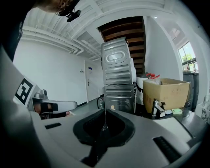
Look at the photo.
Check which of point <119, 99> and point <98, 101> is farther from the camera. Point <98, 101>.
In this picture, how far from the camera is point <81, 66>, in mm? Roughly 2090 mm.
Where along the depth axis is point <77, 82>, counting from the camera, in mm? Roughly 1891 mm.
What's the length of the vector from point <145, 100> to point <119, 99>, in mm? Roughly 427 mm.
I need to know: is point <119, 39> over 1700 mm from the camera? No.
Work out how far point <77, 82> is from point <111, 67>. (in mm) Roughly 1683 mm.
